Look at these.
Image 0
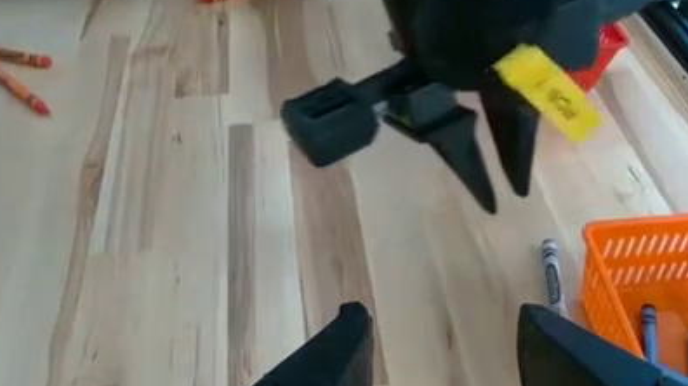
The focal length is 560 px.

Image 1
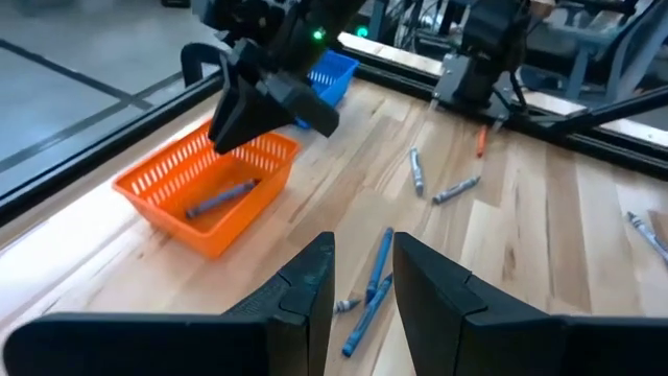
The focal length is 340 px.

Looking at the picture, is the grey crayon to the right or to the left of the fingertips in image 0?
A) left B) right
B) right
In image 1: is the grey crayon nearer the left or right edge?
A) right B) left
A) right
